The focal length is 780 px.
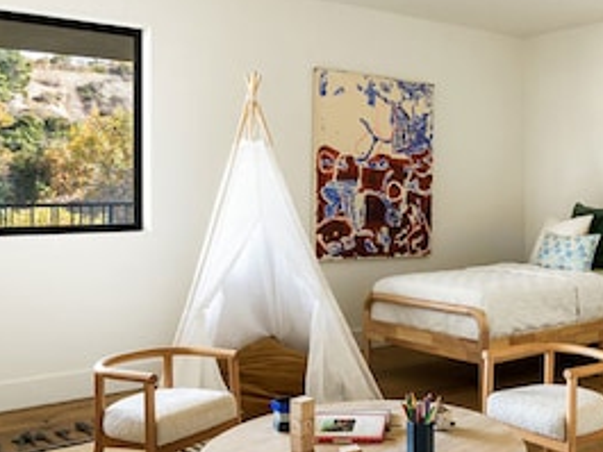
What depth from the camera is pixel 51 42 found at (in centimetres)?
503

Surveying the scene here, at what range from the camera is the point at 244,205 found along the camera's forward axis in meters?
4.51

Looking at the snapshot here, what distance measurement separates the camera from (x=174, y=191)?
17.2 feet

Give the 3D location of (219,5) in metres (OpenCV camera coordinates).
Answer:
(-0.51, -1.46, 5.40)

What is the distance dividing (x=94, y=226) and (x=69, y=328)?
2.10ft

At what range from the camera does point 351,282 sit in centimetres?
598

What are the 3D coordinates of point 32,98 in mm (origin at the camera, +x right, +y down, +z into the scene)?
(-1547, -747, 4986)

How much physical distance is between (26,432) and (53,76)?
2095 mm

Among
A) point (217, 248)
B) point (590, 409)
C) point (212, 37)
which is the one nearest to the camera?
point (590, 409)

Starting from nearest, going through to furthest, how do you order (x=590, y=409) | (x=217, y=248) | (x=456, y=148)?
(x=590, y=409), (x=217, y=248), (x=456, y=148)

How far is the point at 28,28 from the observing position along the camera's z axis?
4955 mm

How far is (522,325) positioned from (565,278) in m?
0.63

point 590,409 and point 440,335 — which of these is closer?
point 590,409

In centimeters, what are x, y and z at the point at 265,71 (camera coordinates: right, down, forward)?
(-23, -107, 558)

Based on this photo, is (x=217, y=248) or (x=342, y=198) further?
(x=342, y=198)

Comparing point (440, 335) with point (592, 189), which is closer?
point (440, 335)

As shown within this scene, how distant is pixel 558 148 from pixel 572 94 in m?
0.48

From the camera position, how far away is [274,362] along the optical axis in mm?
4407

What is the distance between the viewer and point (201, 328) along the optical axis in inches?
170

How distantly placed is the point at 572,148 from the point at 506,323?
2569 millimetres

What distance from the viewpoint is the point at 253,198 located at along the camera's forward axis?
4.50m

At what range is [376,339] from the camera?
5217 millimetres

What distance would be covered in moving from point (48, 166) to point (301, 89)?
1.78 m
